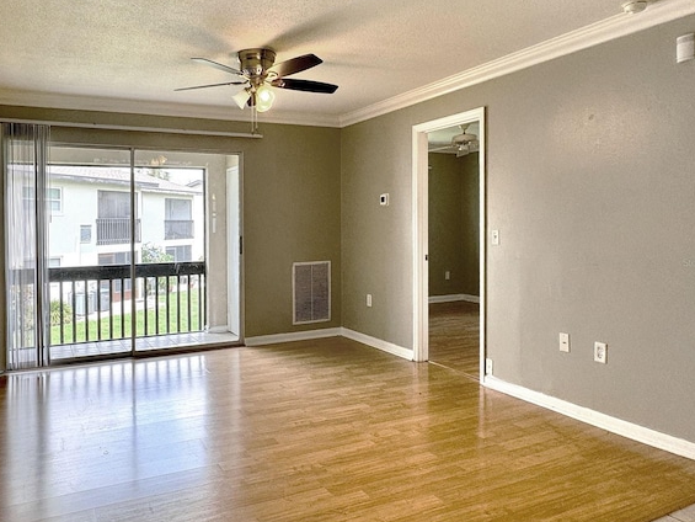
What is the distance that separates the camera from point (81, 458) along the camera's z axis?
3.08 m

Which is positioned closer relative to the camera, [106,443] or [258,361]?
[106,443]

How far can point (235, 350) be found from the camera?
5775 millimetres

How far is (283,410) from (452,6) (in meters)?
2.76

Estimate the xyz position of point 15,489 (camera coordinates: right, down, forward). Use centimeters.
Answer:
(-163, 112, 271)

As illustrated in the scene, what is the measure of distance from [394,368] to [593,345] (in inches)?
74.3

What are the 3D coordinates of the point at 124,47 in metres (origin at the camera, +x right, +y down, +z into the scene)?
(-1.48, -1.42, 3.70)

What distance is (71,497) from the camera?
263 centimetres

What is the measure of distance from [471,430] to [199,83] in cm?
346

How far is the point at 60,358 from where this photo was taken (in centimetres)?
518

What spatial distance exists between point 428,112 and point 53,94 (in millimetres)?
3379

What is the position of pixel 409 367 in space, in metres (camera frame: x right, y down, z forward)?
(0.56, 0.97, 5.08)

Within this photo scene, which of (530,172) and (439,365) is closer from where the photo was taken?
(530,172)

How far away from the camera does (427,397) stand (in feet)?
13.8

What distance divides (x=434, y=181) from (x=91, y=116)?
208 inches

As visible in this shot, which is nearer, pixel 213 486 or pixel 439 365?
pixel 213 486

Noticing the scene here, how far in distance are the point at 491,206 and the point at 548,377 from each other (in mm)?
1350

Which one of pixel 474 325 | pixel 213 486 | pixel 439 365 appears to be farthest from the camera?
pixel 474 325

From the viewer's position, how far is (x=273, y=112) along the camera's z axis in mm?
5922

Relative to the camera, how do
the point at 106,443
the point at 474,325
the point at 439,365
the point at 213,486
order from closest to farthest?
the point at 213,486 → the point at 106,443 → the point at 439,365 → the point at 474,325

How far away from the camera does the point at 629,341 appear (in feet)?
11.1

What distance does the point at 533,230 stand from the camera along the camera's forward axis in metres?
4.01

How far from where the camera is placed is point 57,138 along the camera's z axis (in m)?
5.10
